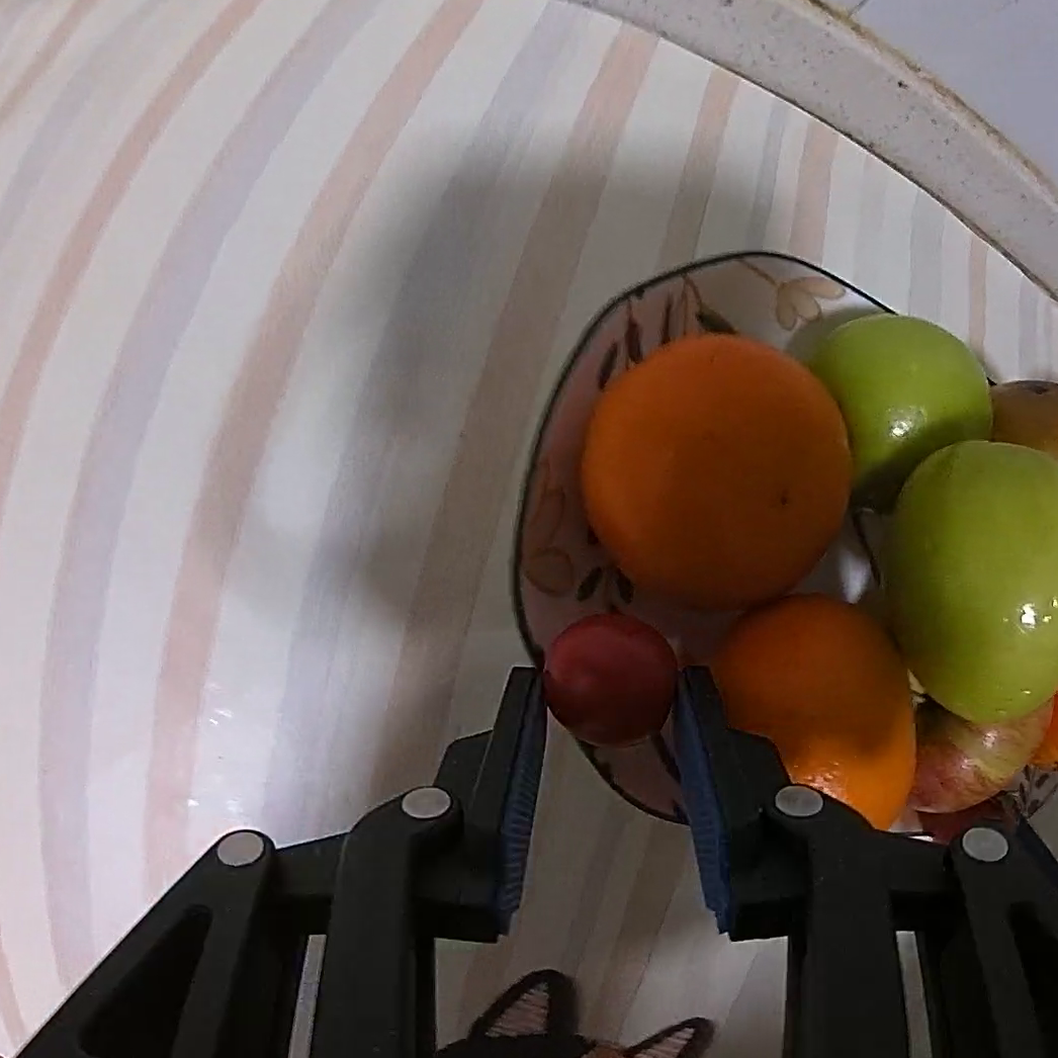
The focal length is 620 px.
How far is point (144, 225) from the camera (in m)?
0.126
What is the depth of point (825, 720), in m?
0.111
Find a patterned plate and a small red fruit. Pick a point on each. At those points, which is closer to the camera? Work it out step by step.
Patterned plate: pixel (544, 532), depth ~ 13.3 cm
Small red fruit: pixel (613, 680), depth ~ 10.8 cm
Comparison: 10.8 < 13.3
Closer: small red fruit
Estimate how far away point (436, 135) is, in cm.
15.4
